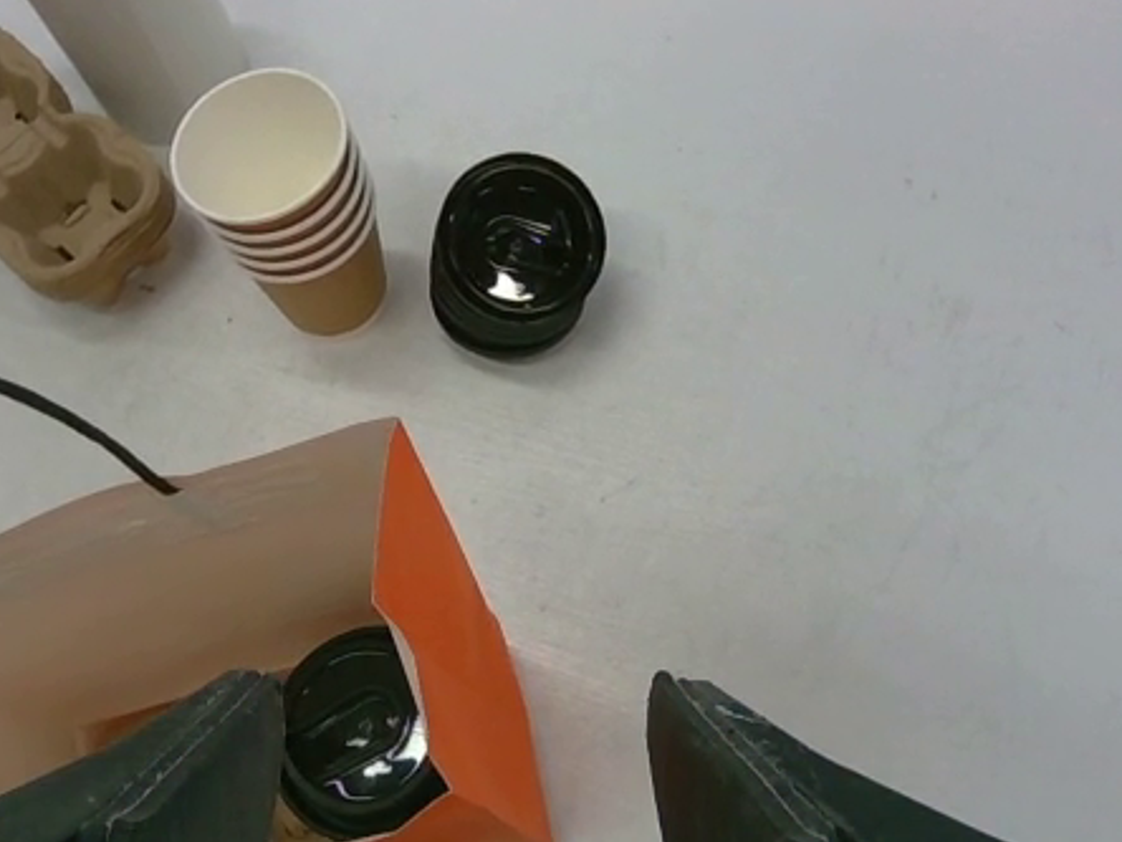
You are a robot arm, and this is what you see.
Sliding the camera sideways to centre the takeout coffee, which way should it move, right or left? Left
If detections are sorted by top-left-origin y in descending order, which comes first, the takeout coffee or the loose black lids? The takeout coffee
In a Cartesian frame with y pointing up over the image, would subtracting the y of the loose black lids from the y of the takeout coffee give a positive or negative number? Negative
